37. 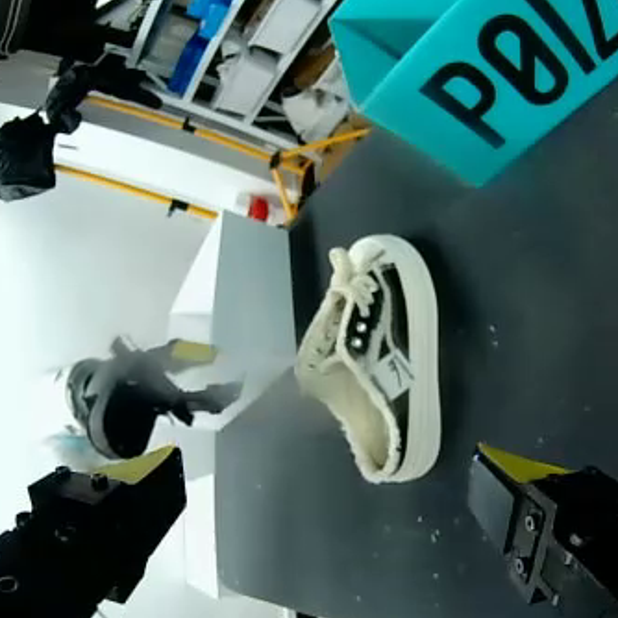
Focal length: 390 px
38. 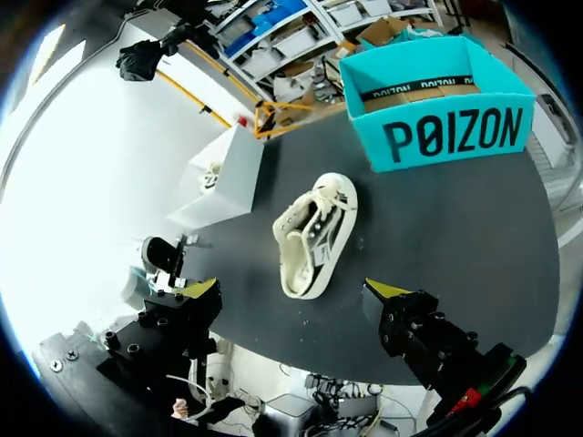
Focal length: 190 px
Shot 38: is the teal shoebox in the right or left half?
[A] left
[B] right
[B] right
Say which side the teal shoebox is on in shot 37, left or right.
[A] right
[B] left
[A] right
